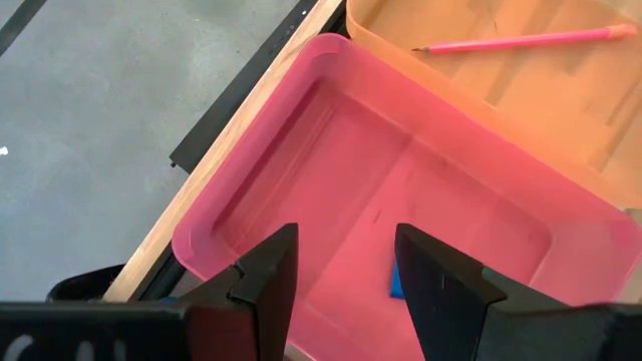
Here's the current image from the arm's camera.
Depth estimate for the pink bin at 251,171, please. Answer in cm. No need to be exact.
Depth: 27 centimetres.
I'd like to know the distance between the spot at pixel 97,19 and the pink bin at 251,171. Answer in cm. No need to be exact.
Straight line: 141 centimetres.
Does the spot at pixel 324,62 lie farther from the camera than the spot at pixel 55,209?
no
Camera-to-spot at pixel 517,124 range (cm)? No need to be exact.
Approximately 21 centimetres.
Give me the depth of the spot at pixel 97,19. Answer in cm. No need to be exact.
Looks like 124 centimetres.
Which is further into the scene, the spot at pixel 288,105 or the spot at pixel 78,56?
I'd go with the spot at pixel 78,56.
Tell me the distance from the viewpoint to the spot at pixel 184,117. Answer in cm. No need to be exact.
About 118 centimetres.
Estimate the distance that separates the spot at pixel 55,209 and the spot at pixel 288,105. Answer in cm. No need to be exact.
That's roughly 132 centimetres.
